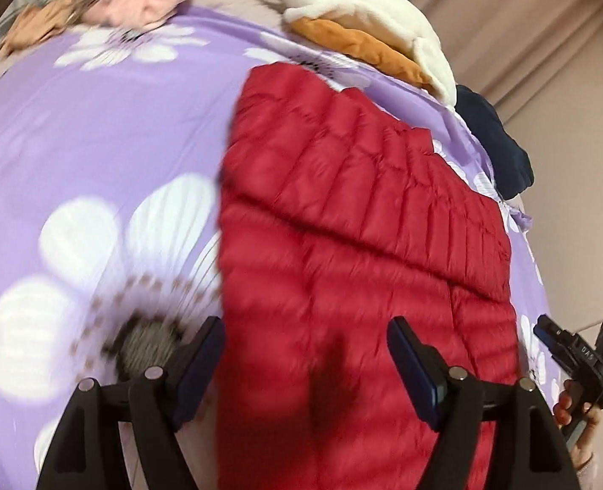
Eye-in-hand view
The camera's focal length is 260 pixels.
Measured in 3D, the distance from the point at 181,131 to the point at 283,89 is 10.1 cm.
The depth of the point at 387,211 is 20.5 cm.
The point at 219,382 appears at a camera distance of 12.4 cm.
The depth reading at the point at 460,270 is 22.7 cm.
